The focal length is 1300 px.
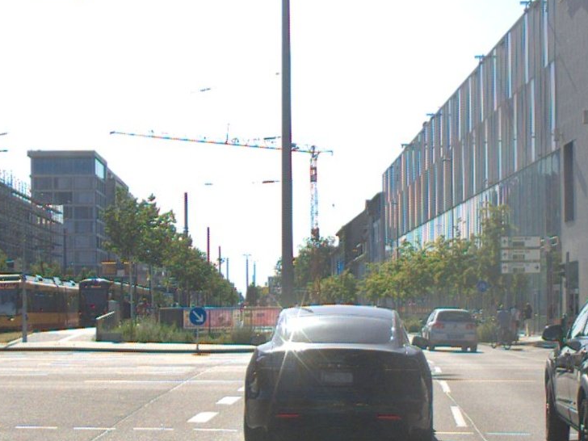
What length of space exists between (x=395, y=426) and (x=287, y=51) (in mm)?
37286

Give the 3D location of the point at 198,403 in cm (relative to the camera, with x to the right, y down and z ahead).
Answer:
(-141, 256, 1909)

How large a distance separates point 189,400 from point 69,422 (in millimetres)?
3963

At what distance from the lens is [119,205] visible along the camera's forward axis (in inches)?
2142

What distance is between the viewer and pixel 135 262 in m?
54.5

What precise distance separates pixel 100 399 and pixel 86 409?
5.69ft

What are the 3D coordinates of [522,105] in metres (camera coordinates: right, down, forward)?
(13.19, -6.30, 75.40)

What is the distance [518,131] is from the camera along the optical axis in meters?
76.9

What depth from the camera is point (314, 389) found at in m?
12.5

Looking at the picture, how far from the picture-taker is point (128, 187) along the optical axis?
54493mm

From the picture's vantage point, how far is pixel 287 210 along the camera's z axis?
48401mm

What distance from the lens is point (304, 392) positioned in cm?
1234

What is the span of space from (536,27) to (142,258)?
25.2 meters

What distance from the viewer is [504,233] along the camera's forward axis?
210 feet

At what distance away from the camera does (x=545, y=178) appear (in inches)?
2742

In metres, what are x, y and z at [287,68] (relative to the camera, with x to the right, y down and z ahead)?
(-0.25, -5.38, 48.82)
